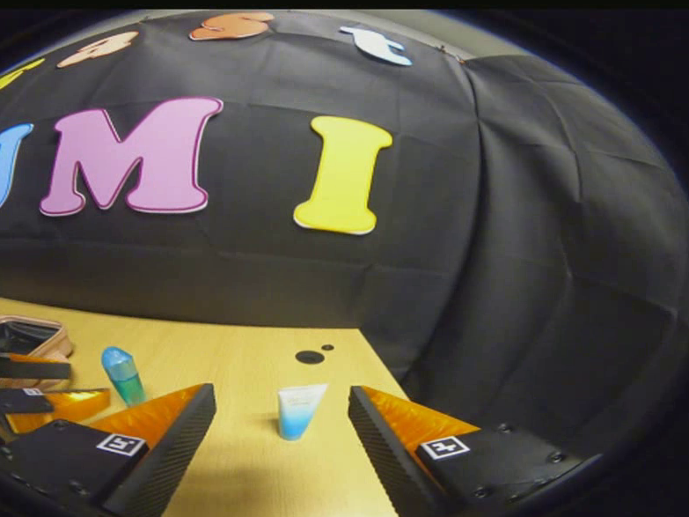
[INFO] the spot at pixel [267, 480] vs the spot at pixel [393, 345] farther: The spot at pixel [393, 345].
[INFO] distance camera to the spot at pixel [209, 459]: 17.4 cm.
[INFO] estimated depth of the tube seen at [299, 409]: 23.4 cm.
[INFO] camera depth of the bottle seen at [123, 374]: 18.2 cm.
